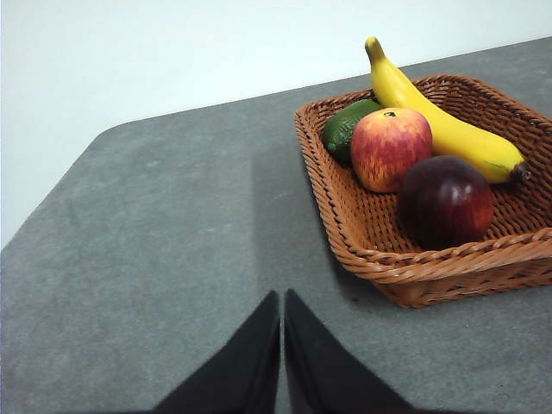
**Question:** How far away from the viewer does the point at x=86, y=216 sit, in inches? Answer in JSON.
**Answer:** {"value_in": 17.3}

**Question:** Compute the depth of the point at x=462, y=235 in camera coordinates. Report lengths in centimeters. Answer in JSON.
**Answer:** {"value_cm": 25.1}

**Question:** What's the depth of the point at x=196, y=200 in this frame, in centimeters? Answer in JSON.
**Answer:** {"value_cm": 42.6}

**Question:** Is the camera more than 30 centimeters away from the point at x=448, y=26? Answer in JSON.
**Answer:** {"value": true}

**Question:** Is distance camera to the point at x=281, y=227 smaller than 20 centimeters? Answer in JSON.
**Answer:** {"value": false}

